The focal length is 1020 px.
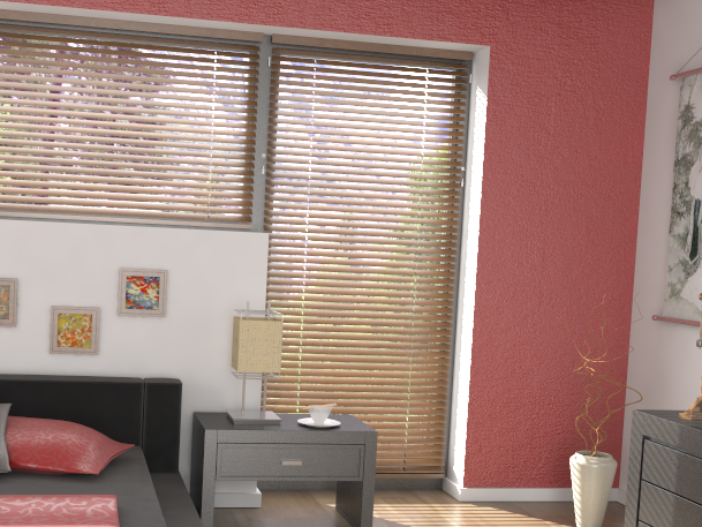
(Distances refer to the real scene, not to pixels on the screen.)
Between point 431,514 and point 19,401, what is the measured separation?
1842mm

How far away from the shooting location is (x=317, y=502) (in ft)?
15.0

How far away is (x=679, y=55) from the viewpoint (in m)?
4.74

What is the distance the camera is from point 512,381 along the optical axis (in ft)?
15.9

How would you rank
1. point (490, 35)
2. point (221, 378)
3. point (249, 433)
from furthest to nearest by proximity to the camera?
1. point (490, 35)
2. point (221, 378)
3. point (249, 433)

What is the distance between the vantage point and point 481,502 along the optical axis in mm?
4787

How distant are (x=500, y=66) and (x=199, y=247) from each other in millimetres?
1623

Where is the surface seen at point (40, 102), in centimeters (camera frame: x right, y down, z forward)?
(-136, -71, 442)

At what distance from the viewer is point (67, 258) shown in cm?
419

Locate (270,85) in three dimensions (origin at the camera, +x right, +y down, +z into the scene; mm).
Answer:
(-372, -812, 4709)

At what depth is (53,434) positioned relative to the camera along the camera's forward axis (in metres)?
3.57

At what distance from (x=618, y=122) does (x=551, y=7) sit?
62 cm

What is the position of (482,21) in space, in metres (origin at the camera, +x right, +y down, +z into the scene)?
(0.59, -1.09, 4.75)

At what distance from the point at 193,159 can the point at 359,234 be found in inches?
33.2

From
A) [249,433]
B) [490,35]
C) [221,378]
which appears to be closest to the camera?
[249,433]

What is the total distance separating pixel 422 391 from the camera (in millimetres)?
4911

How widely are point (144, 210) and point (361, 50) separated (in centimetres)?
124

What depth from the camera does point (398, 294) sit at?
487cm

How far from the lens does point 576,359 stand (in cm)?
452

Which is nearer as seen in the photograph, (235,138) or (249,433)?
(249,433)

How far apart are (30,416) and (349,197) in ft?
5.89

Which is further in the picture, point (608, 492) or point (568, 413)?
point (568, 413)

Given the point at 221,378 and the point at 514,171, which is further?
the point at 514,171
